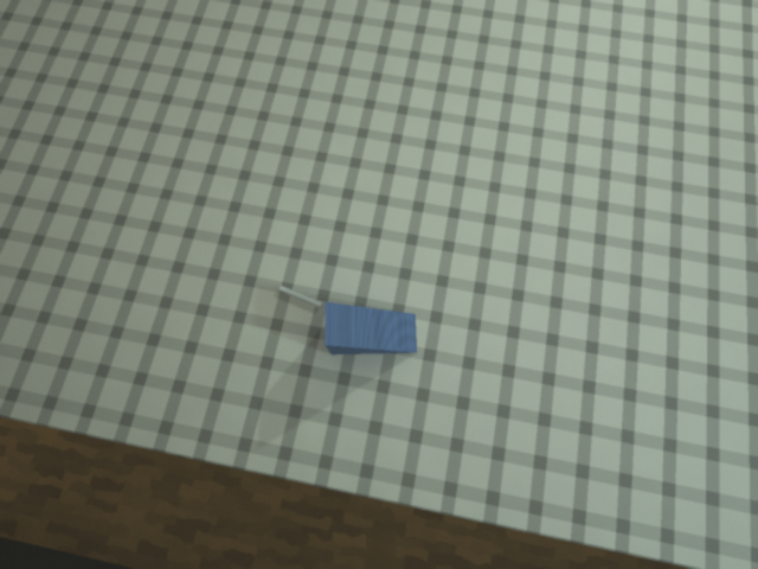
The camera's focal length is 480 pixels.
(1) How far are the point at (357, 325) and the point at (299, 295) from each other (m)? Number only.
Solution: 0.083
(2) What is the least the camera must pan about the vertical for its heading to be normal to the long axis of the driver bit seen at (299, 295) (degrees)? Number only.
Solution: 23
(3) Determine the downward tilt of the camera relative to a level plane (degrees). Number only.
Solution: 73
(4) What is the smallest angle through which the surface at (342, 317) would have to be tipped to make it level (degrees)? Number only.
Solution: 34
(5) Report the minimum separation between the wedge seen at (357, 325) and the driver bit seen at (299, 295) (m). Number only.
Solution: 0.015
